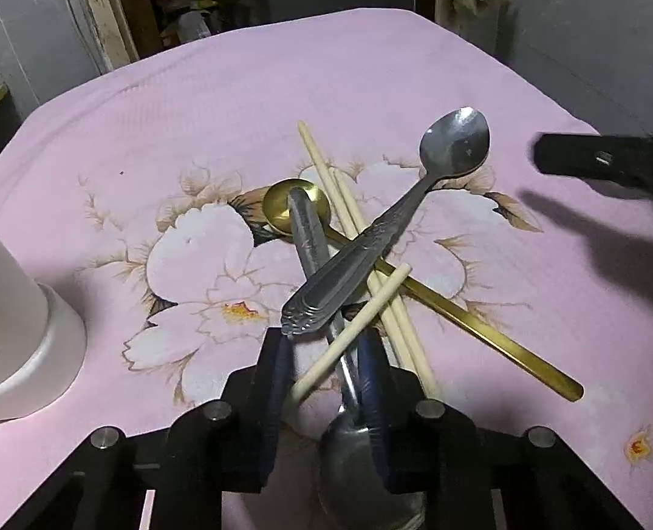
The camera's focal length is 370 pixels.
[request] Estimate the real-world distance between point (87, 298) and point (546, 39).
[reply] 87.8 centimetres
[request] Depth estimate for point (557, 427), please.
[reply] 10.2 centimetres
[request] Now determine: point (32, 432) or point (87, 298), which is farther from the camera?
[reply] point (87, 298)
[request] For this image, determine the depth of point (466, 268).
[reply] 14.7 centimetres
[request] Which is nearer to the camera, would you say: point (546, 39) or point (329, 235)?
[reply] point (329, 235)
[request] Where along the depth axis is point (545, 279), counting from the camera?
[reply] 13.9 centimetres
